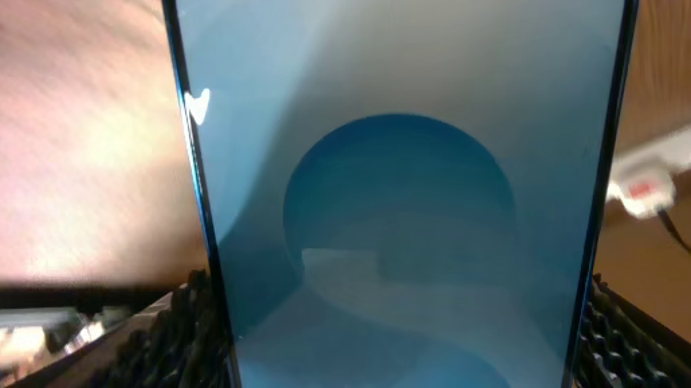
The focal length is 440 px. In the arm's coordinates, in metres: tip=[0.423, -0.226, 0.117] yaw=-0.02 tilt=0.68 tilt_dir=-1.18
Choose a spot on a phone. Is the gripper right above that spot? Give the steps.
Phone: pixel (399, 173)
Spot straight below the gripper: (405, 301)
Gap right in the picture ≈ 0.004 m
Gap up in the picture ≈ 0.029 m
Picture right, in the arm's axes = (cos(yaw), sin(yaw)) = (cos(-0.02), sin(-0.02)) = (1.000, -0.020)
Picture up, in the arm's axes = (-sin(yaw), cos(yaw)) = (0.020, 1.000)
Move = gap right × picture right + gap up × picture up = 0.004 × (1.000, -0.020) + 0.029 × (0.020, 1.000) = (0.005, 0.029) m
Goal = tip + move = (0.423, -0.226) + (0.005, 0.029) = (0.428, -0.197) m
Distance to move = √(0.005² + 0.029²) = 0.029 m
Lined up (within 0.02 m)? 0.029 ≥ 0.02, so no
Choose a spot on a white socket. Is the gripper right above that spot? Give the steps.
White socket: pixel (664, 167)
Spot straight below the gripper: (405, 301)
Gap right in the picture ≈ 0.306 m
Gap up in the picture ≈ -0.298 m, ignoring height (the point only appears above the landing spot because of the viewpoint)
Picture right, in the arm's axes = (cos(yaw), sin(yaw)) = (cos(-0.02), sin(-0.02)) = (1.000, -0.020)
Picture up, in the arm's axes = (-sin(yaw), cos(yaw)) = (0.020, 1.000)
Move = gap right × picture right + gap up × picture up = 0.306 × (1.000, -0.020) + (-0.298) × (0.020, 1.000) = (0.300, -0.304) m
Goal = tip + move = (0.423, -0.226) + (0.300, -0.304) = (0.723, -0.530) m
Distance to move = √(0.300² + (-0.304)²) = 0.427 m
Lined up (within 0.02 m)? 0.427 ≥ 0.02, so no
